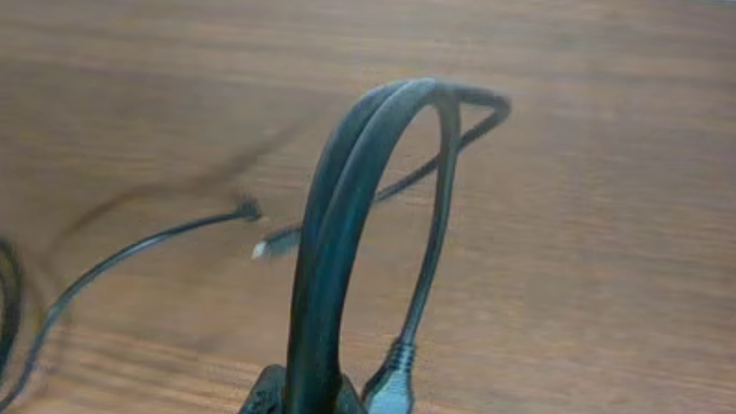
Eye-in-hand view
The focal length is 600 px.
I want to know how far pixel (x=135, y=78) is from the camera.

Approximately 52.4 cm.

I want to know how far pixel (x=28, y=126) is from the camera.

Approximately 50.1 cm.

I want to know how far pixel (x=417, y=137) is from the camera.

Approximately 51.0 cm.

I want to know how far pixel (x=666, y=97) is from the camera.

Approximately 53.5 cm.

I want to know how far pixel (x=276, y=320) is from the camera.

Approximately 44.5 cm.

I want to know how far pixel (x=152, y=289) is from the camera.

Approximately 44.9 cm.

